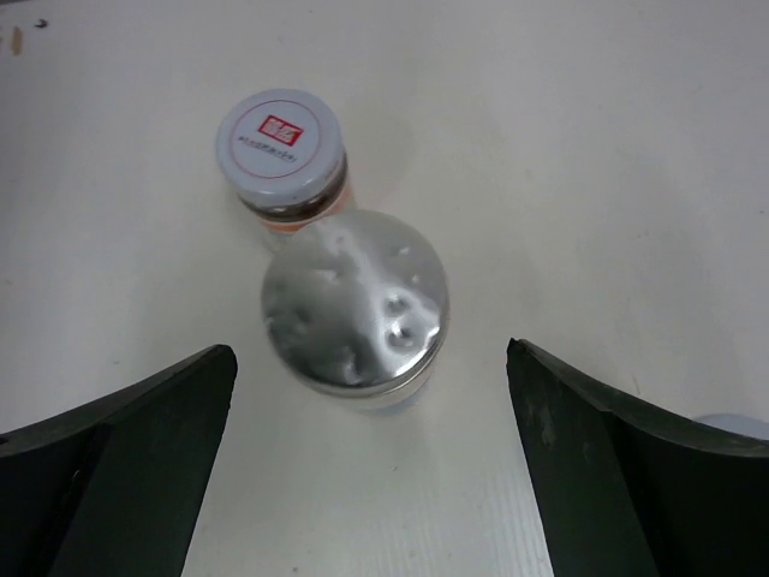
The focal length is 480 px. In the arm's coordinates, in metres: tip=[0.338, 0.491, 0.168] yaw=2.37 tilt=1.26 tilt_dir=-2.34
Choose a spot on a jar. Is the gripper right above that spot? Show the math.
Jar: pixel (356, 315)
Going straight down, the gripper lands at: (370, 353)
Gap right in the picture ≈ -0.004 m
Gap up in the picture ≈ 0.009 m
Picture right, in the arm's axes = (cos(yaw), sin(yaw)) = (cos(2.37), sin(2.37)) = (-0.717, 0.697)
Picture up, in the arm's axes = (-sin(yaw), cos(yaw)) = (-0.697, -0.717)
Move = gap right · picture right + gap up · picture up = -0.004 · (-0.717, 0.697) + 0.009 · (-0.697, -0.717) = (-0.003, -0.009) m
New position = tip + move = (0.338, 0.491) + (-0.003, -0.009) = (0.335, 0.482) m
Distance to move = √((-0.003)² + (-0.009)²) = 0.009 m
Lined up (within 0.02 m)? 0.009 < 0.02, so yes
